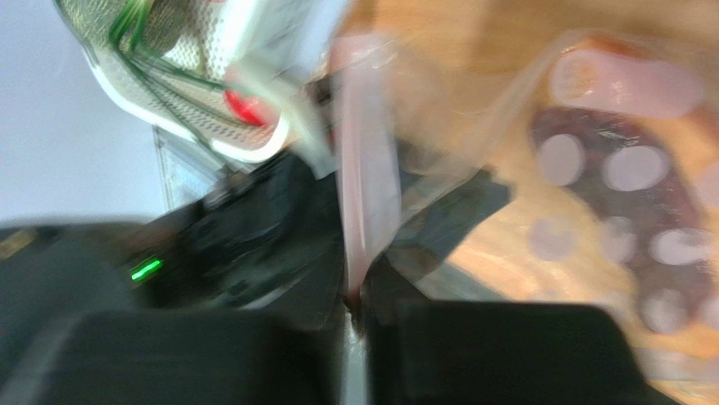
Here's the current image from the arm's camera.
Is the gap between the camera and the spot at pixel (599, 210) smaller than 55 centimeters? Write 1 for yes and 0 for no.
1

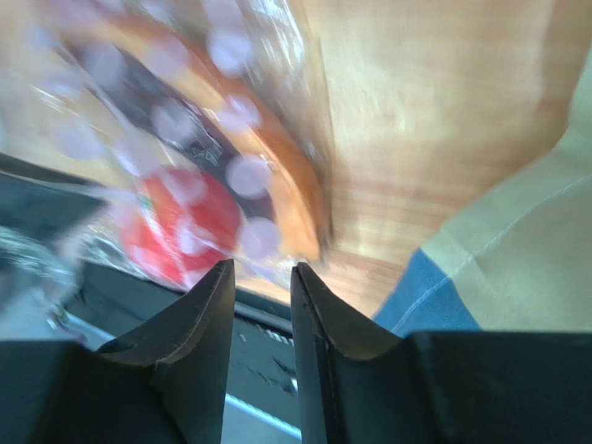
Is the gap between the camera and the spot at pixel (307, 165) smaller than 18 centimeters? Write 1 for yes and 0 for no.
0

